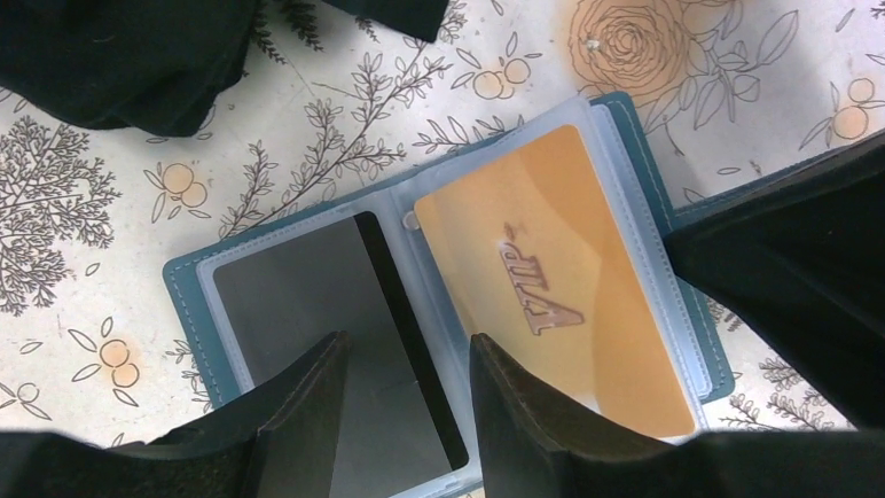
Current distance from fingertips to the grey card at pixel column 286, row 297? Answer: 4.1 centimetres
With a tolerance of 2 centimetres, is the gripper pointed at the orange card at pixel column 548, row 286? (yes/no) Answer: No
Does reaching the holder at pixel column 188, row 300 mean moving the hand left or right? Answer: Left
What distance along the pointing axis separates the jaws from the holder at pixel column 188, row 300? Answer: 1.2 centimetres
